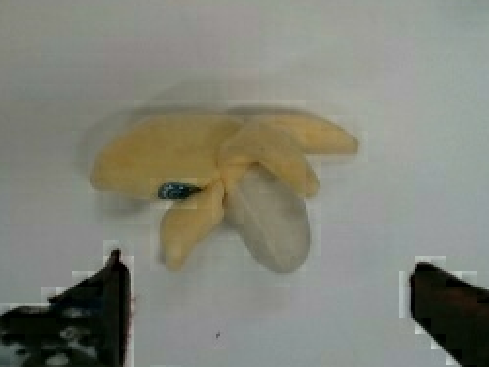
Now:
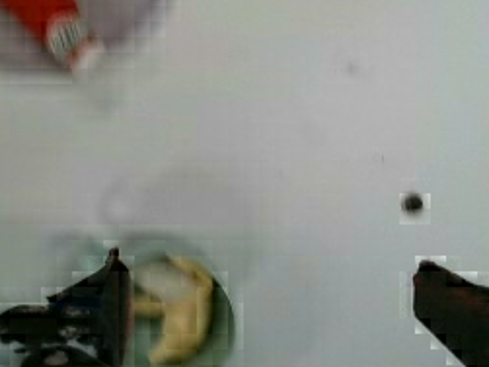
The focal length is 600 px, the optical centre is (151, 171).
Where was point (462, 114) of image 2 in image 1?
out of view
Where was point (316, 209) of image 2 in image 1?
out of view
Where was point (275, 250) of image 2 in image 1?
out of view
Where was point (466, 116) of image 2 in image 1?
out of view
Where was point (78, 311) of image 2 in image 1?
on the gripper
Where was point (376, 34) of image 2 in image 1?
out of view
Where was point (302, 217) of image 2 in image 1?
out of view
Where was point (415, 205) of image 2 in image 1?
out of view
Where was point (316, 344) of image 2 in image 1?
out of view
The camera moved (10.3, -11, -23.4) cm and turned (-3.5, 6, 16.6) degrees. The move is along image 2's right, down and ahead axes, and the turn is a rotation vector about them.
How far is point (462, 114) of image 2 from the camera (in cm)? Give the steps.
In image 1: out of view, so can't triangulate
Estimated depth: about 54.2 cm
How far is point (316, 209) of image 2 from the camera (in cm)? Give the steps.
In image 1: out of view, so can't triangulate
Estimated depth: about 54.0 cm
